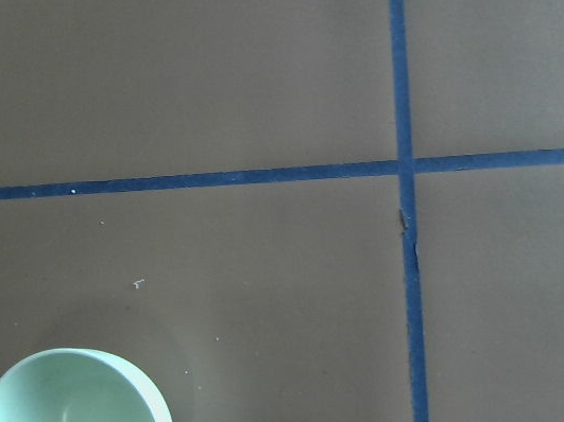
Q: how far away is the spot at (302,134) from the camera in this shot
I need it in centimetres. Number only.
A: 35.3
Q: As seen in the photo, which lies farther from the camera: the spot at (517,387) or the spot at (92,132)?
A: spot at (92,132)
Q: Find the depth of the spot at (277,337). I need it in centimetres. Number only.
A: 34.7
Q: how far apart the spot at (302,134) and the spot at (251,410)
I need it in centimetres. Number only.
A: 20.1
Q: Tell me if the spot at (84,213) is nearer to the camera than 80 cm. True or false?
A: true
